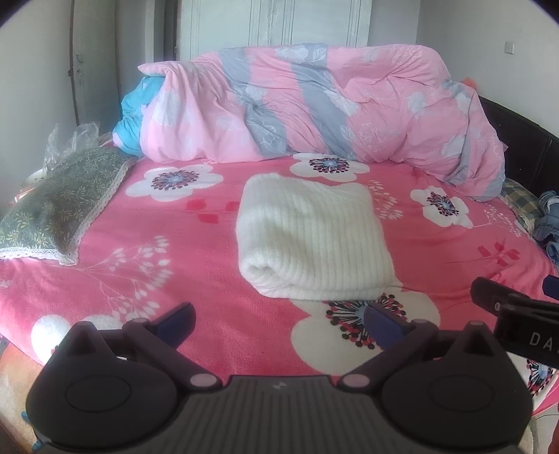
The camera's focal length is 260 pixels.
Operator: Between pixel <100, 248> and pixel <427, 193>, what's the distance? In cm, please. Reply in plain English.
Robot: Somewhere around 89.5 cm.
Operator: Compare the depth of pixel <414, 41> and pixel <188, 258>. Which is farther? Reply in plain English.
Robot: I think pixel <414, 41>.
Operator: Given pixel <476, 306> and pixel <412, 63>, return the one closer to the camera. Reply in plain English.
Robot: Pixel <476, 306>, I think.
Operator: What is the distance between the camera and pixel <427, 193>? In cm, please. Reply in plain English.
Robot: About 71.5 cm.
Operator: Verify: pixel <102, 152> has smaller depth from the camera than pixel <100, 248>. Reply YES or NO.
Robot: NO
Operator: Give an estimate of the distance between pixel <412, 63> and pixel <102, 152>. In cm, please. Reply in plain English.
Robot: 105.7 cm or so.
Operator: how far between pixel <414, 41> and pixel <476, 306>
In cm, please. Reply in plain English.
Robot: Somewhere around 304.8 cm.
